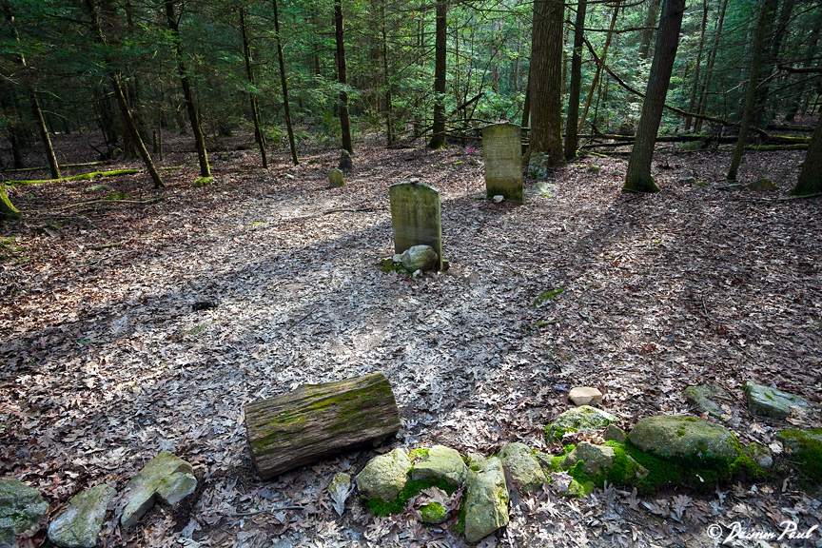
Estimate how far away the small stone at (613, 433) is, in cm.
342.4
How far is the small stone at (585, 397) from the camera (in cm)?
411.7
